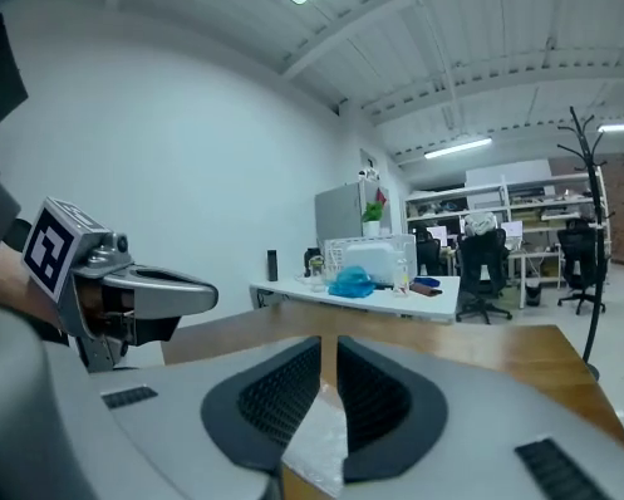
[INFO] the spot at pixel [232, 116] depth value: 1.2 m
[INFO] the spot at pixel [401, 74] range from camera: 1.5 m
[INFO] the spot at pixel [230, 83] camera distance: 1.1 m
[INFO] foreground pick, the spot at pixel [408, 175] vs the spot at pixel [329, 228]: the spot at pixel [329, 228]
